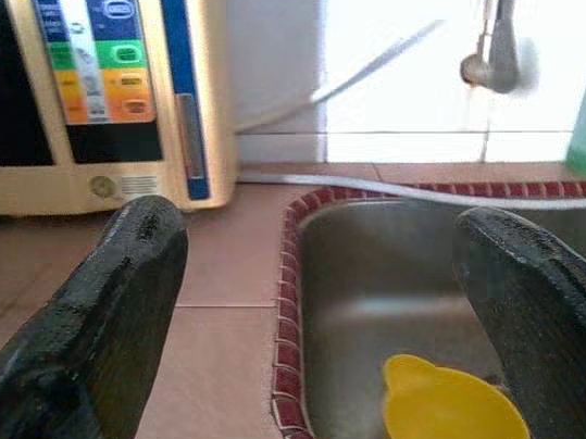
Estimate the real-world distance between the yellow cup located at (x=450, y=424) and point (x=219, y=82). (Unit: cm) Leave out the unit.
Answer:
32.4
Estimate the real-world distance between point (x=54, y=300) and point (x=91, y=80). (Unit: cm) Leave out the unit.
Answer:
30.0
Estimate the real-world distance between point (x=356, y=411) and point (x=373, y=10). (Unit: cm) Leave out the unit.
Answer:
39.5
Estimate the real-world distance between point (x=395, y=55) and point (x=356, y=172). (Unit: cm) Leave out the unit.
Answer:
13.4
